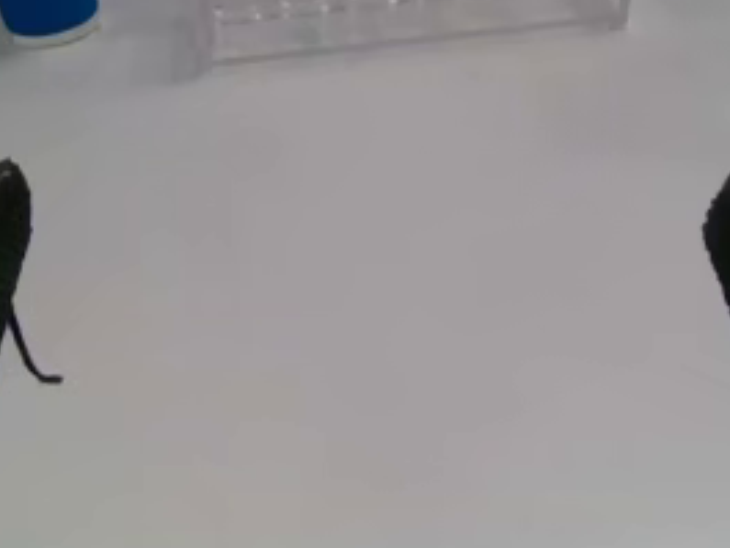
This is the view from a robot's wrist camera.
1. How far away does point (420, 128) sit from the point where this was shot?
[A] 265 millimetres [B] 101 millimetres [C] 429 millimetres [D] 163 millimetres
C
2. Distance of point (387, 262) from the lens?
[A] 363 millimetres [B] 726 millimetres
A
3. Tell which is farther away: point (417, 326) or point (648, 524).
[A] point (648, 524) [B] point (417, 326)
B
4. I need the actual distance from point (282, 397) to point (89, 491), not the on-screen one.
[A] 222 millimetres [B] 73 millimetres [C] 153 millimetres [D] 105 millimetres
B
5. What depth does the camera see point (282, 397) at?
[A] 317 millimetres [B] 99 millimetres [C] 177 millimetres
A
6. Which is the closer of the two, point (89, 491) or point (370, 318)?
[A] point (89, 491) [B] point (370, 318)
A
